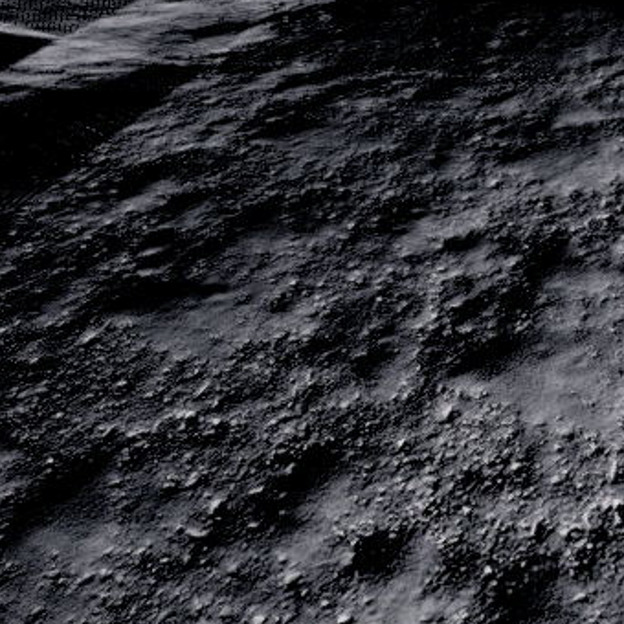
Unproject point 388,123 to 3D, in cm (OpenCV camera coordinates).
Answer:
(136, -336, 999)

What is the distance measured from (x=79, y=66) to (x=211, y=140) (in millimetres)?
4520

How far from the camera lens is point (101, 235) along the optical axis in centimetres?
861

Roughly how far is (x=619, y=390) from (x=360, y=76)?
8.33 metres

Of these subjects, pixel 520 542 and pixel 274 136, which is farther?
pixel 274 136

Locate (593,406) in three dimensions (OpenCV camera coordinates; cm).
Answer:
(283, 93, 569)

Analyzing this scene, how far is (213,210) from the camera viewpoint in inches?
346

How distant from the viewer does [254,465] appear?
5933 millimetres

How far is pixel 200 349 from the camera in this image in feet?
22.9

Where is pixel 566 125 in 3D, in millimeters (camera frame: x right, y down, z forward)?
(4336, -3186, 9212)

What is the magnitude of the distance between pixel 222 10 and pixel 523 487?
553 inches

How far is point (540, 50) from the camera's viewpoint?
11.1 meters

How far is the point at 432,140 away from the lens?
31.2ft

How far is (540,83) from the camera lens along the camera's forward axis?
1034cm

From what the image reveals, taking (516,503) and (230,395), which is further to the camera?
(230,395)

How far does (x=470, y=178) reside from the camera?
28.4 ft

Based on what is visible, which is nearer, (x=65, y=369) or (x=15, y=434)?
(x=15, y=434)

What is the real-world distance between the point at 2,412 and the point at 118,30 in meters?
11.0

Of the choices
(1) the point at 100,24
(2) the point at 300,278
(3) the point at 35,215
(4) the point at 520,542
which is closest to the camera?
(4) the point at 520,542

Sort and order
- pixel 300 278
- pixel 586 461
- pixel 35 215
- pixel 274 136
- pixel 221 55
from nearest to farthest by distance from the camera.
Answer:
pixel 586 461 → pixel 300 278 → pixel 35 215 → pixel 274 136 → pixel 221 55

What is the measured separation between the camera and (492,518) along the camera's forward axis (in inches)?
204

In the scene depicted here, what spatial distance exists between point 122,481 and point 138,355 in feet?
4.96

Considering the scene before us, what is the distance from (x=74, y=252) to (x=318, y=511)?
505 centimetres
